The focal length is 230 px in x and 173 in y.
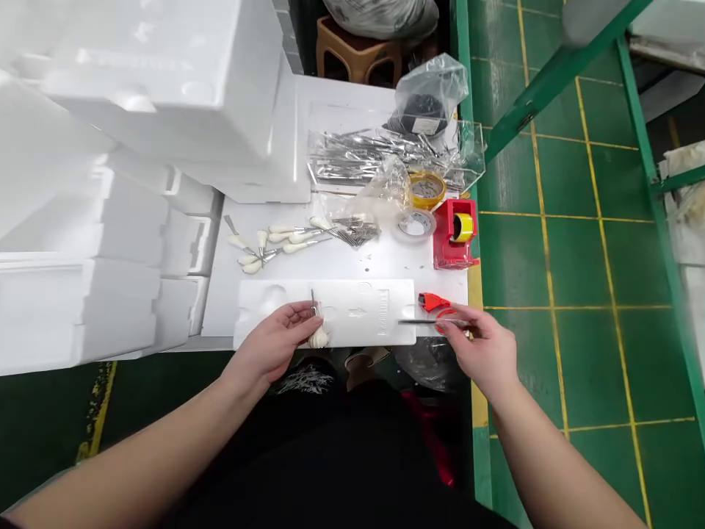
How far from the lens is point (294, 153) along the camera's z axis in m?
0.50

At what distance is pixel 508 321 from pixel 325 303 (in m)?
0.48

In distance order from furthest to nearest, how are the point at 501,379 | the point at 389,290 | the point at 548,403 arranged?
the point at 548,403
the point at 389,290
the point at 501,379

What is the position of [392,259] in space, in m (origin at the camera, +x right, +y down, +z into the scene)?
(0.102, -0.016, 0.564)

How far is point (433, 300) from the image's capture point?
1.568ft

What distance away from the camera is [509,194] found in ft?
2.02

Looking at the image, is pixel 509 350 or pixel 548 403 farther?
pixel 548 403

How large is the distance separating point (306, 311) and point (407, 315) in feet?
0.62

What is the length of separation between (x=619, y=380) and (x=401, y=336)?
71.6 centimetres

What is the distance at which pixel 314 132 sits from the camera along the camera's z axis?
0.59 m

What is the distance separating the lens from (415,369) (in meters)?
0.91

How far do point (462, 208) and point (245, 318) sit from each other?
1.811ft

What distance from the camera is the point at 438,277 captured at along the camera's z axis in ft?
1.80

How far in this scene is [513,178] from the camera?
0.61m

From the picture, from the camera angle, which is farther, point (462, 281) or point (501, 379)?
point (462, 281)

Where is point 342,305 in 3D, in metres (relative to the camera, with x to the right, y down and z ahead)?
(-0.016, 0.103, 0.445)

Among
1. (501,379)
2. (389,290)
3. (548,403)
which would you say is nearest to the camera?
(501,379)

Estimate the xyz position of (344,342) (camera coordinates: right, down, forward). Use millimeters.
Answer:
(-12, 194, 437)

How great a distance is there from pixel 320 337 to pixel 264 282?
18.9 cm

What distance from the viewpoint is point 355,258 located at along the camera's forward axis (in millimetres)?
569

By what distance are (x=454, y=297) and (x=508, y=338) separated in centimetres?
28.8

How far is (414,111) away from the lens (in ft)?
1.62

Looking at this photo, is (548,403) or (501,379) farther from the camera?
(548,403)
